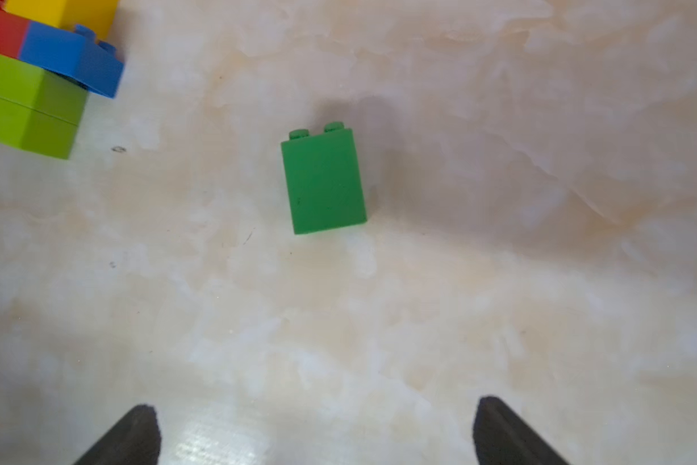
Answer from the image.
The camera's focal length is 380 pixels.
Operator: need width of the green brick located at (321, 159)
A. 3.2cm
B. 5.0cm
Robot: A. 3.2cm
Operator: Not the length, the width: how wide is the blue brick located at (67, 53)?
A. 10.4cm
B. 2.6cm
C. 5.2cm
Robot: B. 2.6cm
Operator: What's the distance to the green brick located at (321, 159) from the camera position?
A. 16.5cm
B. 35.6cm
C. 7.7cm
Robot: A. 16.5cm
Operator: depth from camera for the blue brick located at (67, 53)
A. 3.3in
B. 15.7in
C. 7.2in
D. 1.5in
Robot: C. 7.2in
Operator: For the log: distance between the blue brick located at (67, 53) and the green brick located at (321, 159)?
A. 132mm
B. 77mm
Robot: A. 132mm
